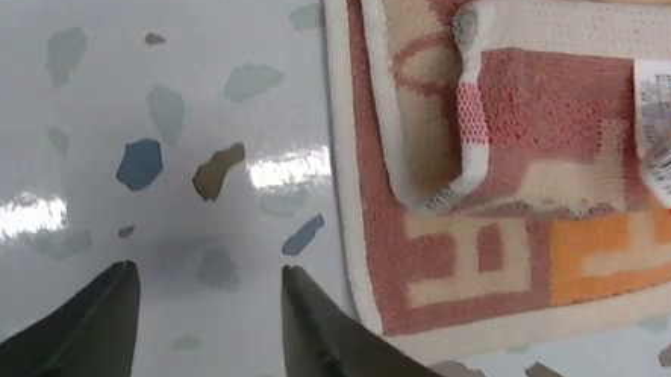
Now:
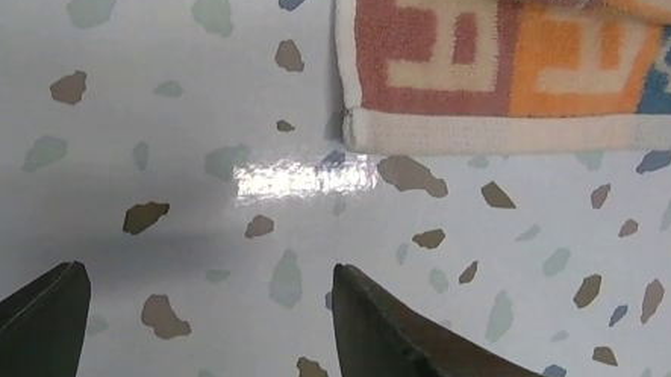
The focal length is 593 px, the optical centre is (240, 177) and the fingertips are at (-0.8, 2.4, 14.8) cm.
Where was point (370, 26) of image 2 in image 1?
[383, 260]
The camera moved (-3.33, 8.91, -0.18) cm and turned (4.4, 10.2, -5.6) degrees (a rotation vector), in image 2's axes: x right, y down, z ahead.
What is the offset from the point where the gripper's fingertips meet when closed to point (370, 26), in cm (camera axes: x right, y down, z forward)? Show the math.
In image 1: (383, 260)
Lens distortion: small
Without the rotation = (383, 260) rotated by (-4.4, -10.2, 5.6) degrees = (265, 313)
Disparity in y = 313 - 26 = 287 px
Pixels from centre = 313 - 177 = 136 px
Depth = (focal length · move down - pixels from centre · move ahead) / disparity = (593 · 8.91 - 136 · (-0.18)) / 287 = (5283.63 - (-24.48)) / 287 = 5308.11 / 287 = 18.5 cm
Right of the camera = (x - centre x) · depth / focal length = (370 - 240) · 18.5 / 593 = 4.1 cm
Down from the camera = (y - centre y) · depth / focal length = (26 - 177) · 18.5 / 593 = -4.7 cm
From the fingertips = (right, down, depth) - fingertips = (4.1, -4.7, 18.5) - (-0.8, 2.4, 14.8) = (4.9, -7.1, 3.7) cm
Between the fingers? no
